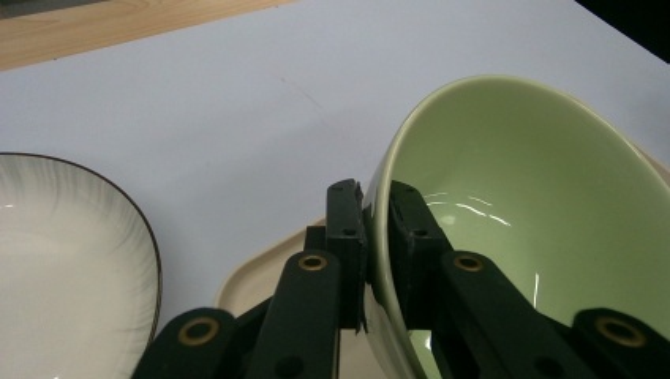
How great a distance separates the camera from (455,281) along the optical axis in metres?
0.064

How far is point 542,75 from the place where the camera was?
1.209 ft

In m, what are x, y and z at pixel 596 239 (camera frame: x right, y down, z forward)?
(0.093, 0.018, 0.121)

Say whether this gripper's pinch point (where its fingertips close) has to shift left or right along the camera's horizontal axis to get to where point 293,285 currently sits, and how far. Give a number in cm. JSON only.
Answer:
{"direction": "left", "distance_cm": 1.7}

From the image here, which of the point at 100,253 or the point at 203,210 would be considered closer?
the point at 100,253

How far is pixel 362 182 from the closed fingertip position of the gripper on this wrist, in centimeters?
14.4

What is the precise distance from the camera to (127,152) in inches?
9.28

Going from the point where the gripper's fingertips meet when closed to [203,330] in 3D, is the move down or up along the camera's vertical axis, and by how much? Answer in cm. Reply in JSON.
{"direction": "down", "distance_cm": 1.7}

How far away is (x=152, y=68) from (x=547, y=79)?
387 millimetres

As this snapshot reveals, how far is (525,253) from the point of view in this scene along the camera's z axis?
0.142 m

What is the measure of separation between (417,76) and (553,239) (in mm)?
236

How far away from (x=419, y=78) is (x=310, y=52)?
0.107 metres

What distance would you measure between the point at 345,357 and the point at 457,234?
98 millimetres

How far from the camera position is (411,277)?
7.5 centimetres

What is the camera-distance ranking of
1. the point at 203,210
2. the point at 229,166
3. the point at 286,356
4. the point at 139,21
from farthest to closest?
the point at 139,21, the point at 229,166, the point at 203,210, the point at 286,356

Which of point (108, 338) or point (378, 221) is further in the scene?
point (108, 338)

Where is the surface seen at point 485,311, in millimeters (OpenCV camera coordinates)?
(25, 20, 56)

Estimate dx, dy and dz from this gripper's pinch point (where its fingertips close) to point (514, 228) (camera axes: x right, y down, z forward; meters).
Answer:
(0.066, 0.009, 0.030)

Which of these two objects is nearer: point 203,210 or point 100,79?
point 203,210

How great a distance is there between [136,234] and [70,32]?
0.248m

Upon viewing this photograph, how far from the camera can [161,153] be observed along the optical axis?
24.0cm

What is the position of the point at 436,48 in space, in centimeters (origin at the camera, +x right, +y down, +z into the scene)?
(10.7, -15.0, 36.0)

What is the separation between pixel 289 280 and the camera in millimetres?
66

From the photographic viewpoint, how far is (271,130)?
26.7 centimetres

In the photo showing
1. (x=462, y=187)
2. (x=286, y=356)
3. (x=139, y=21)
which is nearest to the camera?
(x=286, y=356)

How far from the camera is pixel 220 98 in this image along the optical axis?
27.5 cm
